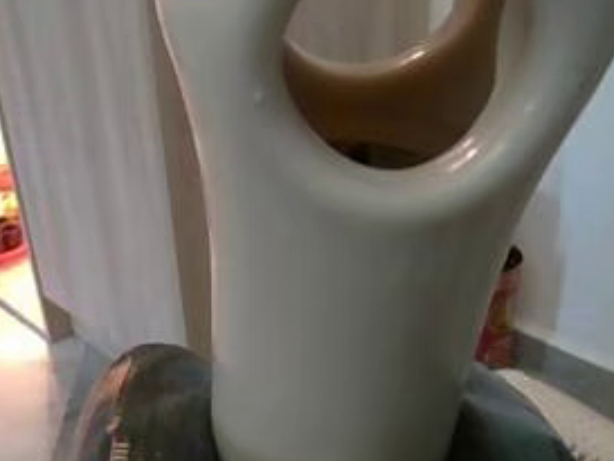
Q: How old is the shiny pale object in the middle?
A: I can't tell its age from the photo.
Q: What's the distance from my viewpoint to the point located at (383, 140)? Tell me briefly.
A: Looks like 6.8 cm.
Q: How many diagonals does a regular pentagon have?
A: A regular pentagon has five diagonals.
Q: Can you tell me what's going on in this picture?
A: It's an indoor close-up of a glossy, pale hollow object with a rounded opening, with dark rounded shapes on both sides at the bottom and pale walls or panels behind it.
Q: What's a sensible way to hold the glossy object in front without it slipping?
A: Grip it firmly and evenly around its straight lower section, since the smooth surface could be slippery.
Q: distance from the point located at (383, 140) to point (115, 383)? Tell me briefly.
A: 3.6 cm
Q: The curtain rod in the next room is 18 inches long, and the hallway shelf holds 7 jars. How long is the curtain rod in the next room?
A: 18 inches
